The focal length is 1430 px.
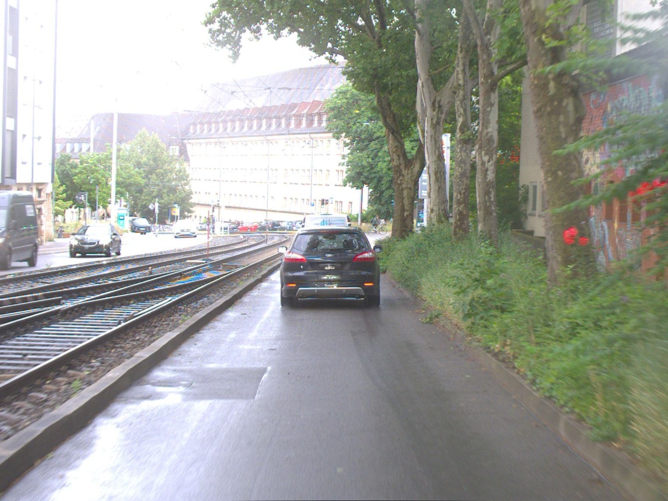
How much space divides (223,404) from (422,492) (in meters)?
4.01

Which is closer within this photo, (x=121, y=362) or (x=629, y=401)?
(x=629, y=401)

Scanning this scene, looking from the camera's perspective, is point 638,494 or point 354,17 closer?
point 638,494

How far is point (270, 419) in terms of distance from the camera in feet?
35.2

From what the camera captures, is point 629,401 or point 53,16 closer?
point 629,401

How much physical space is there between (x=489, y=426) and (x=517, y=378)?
121 inches

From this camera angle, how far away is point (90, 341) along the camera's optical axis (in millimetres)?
18116

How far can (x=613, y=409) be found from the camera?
32.3 feet

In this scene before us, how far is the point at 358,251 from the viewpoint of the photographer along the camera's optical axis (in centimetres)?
2486

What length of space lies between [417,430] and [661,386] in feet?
8.70

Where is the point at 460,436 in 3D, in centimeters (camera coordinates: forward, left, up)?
(981, -87, -127)

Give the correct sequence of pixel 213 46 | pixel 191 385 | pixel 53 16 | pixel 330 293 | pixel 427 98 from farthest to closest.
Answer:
pixel 53 16
pixel 213 46
pixel 427 98
pixel 330 293
pixel 191 385

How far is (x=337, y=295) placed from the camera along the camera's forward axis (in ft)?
84.1

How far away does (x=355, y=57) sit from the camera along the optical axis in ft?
190

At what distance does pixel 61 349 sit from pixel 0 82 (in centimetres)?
5285

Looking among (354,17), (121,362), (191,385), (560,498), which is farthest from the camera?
(354,17)

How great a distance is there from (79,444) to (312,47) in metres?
51.3

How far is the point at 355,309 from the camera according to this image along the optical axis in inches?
969

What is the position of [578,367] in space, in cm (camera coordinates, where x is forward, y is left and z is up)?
(1073, -184, -87)

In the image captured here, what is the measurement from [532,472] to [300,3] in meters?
43.4

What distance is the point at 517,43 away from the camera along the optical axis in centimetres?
2316

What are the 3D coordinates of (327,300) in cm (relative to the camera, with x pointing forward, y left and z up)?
(2706, 13, -94)

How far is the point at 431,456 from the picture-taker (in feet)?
29.1
